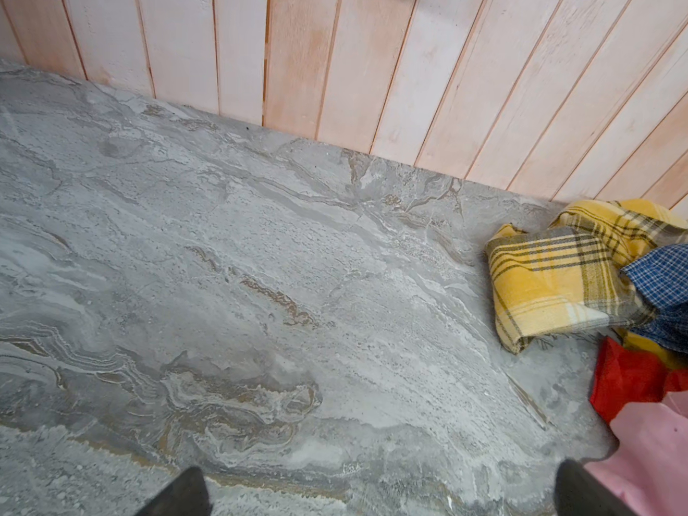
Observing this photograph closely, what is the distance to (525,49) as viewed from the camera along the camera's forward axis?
1.229 feet

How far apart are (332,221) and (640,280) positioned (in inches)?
11.56

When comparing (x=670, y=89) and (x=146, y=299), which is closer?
(x=146, y=299)

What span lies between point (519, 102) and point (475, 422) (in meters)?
0.350

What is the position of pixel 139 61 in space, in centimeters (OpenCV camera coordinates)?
(-21.0, -19.1, 40.8)

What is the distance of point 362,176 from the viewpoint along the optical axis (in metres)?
0.407

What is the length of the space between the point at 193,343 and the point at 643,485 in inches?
13.08

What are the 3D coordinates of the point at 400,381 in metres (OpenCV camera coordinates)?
(0.045, 0.092, 0.268)

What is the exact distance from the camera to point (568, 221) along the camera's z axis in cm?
37.6

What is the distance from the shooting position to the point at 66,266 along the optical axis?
0.273 metres

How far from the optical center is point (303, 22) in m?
0.373

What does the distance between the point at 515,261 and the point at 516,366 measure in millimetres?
91

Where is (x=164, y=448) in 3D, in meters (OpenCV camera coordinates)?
(-0.105, 0.106, 0.215)

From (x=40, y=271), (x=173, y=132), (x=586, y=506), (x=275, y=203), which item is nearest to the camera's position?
(x=586, y=506)

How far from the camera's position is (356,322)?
29.3 centimetres

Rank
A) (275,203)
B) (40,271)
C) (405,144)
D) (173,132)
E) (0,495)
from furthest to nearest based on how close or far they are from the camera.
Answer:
(405,144) > (173,132) > (275,203) > (40,271) > (0,495)

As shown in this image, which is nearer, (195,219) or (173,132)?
(195,219)

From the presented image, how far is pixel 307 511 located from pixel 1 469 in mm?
162

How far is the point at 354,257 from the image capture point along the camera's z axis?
0.333 metres

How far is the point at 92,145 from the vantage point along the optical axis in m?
0.346

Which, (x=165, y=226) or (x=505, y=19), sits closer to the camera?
(x=165, y=226)

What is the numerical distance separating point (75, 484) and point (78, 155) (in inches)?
9.96

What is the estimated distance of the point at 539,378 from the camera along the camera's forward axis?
29.7 cm
